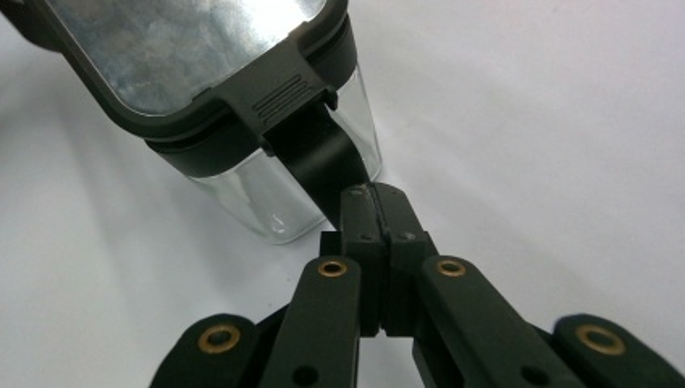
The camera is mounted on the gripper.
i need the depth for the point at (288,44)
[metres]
0.095m
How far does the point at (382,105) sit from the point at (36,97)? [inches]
11.3in
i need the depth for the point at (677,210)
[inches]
5.2in
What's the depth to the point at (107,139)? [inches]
9.3in
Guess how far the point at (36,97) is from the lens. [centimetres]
28.4cm
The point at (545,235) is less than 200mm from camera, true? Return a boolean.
true
